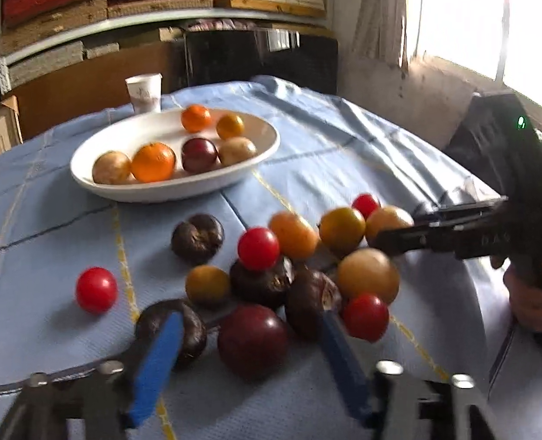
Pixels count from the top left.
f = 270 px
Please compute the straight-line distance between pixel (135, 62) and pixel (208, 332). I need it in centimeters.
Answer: Around 134.0 cm, point to point.
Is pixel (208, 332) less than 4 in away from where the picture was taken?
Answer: no
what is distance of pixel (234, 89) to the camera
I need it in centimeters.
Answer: 64.1 cm.
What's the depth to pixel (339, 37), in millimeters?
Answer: It's about 1457 mm away.
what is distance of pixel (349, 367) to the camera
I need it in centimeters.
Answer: Estimated at 7.6 cm.
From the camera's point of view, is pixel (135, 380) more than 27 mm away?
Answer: yes
